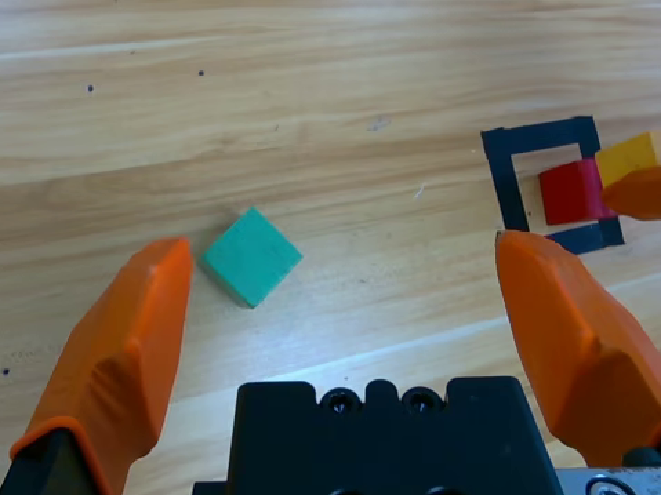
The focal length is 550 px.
The z-distance from the camera to the square at pixel [502, 144] is 15.5 inches.
Along the camera's viewing axis, the green cube at pixel [251, 258] is 11.5 inches out.
The distance of the green cube at pixel [251, 258] from the square at pixel [502, 144] is about 8.4 inches.
Edge to edge, the green cube at pixel [251, 258] spans 1.6 inches.
